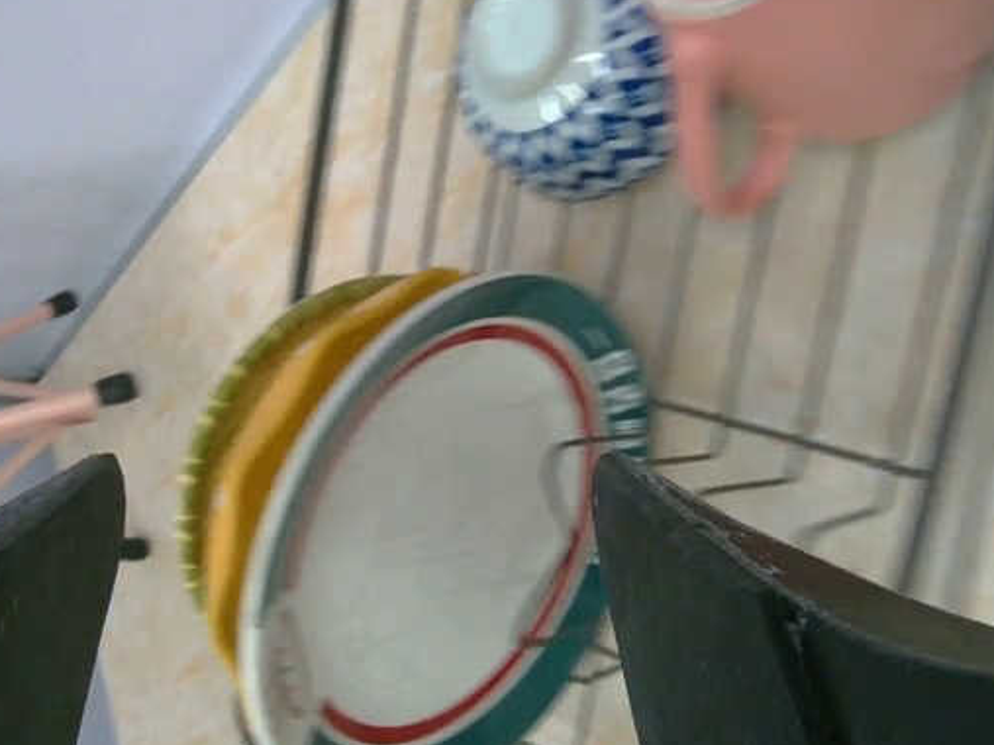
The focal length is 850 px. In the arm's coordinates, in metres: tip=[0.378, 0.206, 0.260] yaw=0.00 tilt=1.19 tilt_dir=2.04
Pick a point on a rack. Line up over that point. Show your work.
Rack: at (798, 310)
Where the gripper would land: (851, 459)
Gap right in the picture: about -0.015 m
Gap up in the picture: about 0.057 m
Picture right, in the arm's axes = (cos(yaw), sin(yaw)) = (cos(0.00), sin(0.00)) = (1.000, 0.000)
Picture up, in the arm's axes = (-sin(yaw), cos(yaw)) = (0.000, 1.000)
Move = gap right * picture right + gap up * picture up = -0.015 * (1.000, 0.000) + 0.057 * (0.000, 1.000) = (-0.015, 0.057) m
Target = tip + move = (0.378, 0.206) + (-0.015, 0.057) = (0.363, 0.263) m
Length of the move = sqrt((-0.015)^2 + 0.057^2) = 0.059 m
Already lined up (within 0.02 m)? 0.059 >= 0.02, so no
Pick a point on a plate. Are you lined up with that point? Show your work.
Plate: at (424, 598)
Where the gripper would land: (851, 459)
Gap right in the picture: about -0.102 m
Gap up in the picture: about -0.050 m
Picture right, in the arm's axes = (cos(yaw), sin(yaw)) = (cos(0.00), sin(0.00)) = (1.000, 0.000)
Picture up, in the arm's axes = (-sin(yaw), cos(yaw)) = (0.000, 1.000)
Move = gap right * picture right + gap up * picture up = -0.102 * (1.000, 0.000) + (-0.050) * (0.000, 1.000) = (-0.102, -0.050) m
Target = tip + move = (0.378, 0.206) + (-0.102, -0.050) = (0.276, 0.156) m
Length of the move = sqrt((-0.102)^2 + (-0.050)^2) = 0.114 m
Lined up (within 0.02 m)? 0.114 >= 0.02, so no
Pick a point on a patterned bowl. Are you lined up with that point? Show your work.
Patterned bowl: at (561, 69)
Where the gripper would land: (851, 459)
Gap right in the picture: about -0.066 m
Gap up in the picture: about 0.146 m
Picture right, in the arm's axes = (cos(yaw), sin(yaw)) = (cos(0.00), sin(0.00)) = (1.000, 0.000)
Picture up, in the arm's axes = (-sin(yaw), cos(yaw)) = (0.000, 1.000)
Move = gap right * picture right + gap up * picture up = -0.066 * (1.000, 0.000) + 0.146 * (0.000, 1.000) = (-0.066, 0.146) m
Target = tip + move = (0.378, 0.206) + (-0.066, 0.146) = (0.312, 0.352) m
Length of the move = sqrt((-0.066)^2 + 0.146^2) = 0.160 m
Lined up (within 0.02 m)? 0.160 >= 0.02, so no
